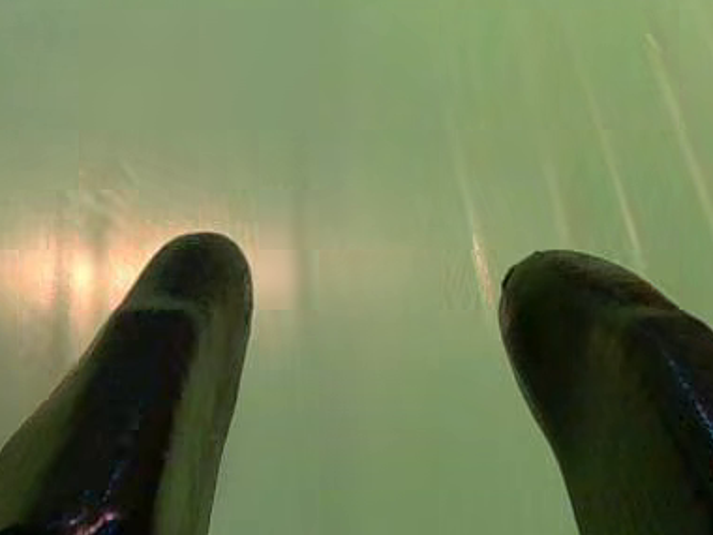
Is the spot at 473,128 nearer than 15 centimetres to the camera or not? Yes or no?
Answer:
No.
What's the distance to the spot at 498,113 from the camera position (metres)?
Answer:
I'd estimate 0.279 metres.
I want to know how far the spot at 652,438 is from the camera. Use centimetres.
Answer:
I'd estimate 7.1 centimetres.
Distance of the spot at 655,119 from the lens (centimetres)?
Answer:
About 31.6 centimetres from the camera.
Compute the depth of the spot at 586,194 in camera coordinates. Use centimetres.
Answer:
It's 28.1 centimetres away.
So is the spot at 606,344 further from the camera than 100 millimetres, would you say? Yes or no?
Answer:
No.
